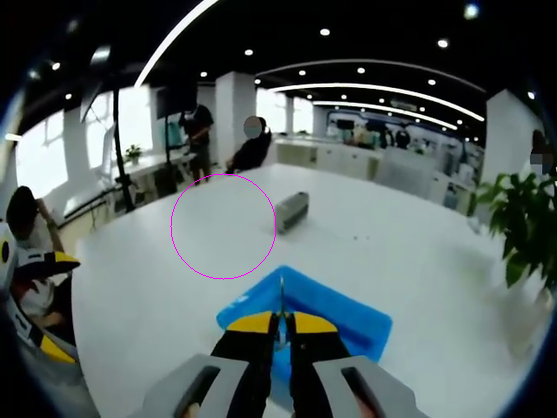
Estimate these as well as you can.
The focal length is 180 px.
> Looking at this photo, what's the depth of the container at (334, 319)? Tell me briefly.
The camera is separated from the container at (334, 319) by 21.5 centimeters.
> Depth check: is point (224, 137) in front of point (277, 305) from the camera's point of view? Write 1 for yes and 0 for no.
0
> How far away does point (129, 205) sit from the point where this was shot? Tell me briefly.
The camera is separated from point (129, 205) by 64.9 centimeters.
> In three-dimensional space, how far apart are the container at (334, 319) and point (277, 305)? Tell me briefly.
The direct distance between the container at (334, 319) and point (277, 305) works out to 8.6 centimeters.
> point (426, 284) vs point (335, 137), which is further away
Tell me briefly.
Of the pair point (426, 284) and point (335, 137), the one farther out is point (335, 137).
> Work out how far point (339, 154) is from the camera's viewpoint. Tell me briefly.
Point (339, 154) sits 238.7 centimeters from the camera.
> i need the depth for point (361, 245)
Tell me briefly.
From where the picture was taken, point (361, 245) is about 38.6 centimeters away.
